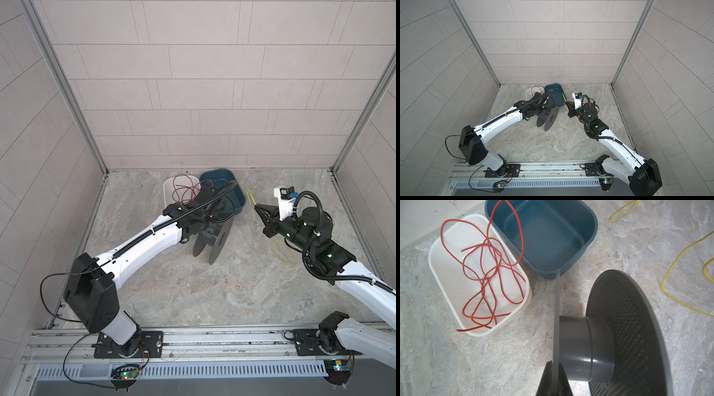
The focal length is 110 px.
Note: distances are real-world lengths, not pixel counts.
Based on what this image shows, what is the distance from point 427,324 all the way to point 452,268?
6.50 inches

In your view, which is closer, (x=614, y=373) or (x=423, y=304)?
(x=614, y=373)

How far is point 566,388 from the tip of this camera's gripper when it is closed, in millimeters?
34

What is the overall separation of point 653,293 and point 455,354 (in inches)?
19.86

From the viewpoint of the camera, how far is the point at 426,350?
0.29 metres

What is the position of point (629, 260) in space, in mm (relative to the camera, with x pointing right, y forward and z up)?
(189, 265, 100)

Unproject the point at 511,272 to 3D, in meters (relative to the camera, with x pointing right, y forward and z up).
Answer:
(-0.106, 0.288, 0.079)

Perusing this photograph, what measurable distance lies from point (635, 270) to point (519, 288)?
0.938ft

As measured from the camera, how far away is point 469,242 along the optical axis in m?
0.29

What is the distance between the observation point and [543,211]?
0.30m

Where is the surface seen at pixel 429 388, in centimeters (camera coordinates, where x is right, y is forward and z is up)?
(-31.3, 27.8, -20.0)

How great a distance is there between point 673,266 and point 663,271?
24 mm

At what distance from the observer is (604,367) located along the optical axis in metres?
0.12

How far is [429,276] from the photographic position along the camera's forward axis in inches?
12.59

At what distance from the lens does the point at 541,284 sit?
0.921 feet

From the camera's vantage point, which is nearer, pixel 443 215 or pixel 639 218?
pixel 639 218

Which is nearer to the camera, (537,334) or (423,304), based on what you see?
(537,334)

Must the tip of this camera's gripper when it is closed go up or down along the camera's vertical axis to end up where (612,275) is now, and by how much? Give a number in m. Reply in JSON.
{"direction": "up", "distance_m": 0.083}

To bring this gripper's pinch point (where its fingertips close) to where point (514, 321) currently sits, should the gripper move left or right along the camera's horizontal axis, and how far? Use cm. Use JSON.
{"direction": "left", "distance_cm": 9.4}

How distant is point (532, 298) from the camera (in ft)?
0.92

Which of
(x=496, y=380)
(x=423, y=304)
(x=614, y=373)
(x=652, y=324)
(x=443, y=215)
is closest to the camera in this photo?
(x=652, y=324)

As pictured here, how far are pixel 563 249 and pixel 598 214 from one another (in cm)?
12.6

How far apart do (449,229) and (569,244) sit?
11.13 inches

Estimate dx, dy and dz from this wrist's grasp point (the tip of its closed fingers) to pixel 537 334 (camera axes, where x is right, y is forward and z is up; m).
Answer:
(-0.035, 0.172, -0.017)

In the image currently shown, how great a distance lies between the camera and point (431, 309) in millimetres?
305

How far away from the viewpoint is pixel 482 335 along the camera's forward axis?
214 millimetres

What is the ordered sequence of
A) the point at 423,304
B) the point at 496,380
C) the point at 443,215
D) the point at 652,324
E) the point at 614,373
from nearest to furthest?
1. the point at 652,324
2. the point at 614,373
3. the point at 496,380
4. the point at 423,304
5. the point at 443,215
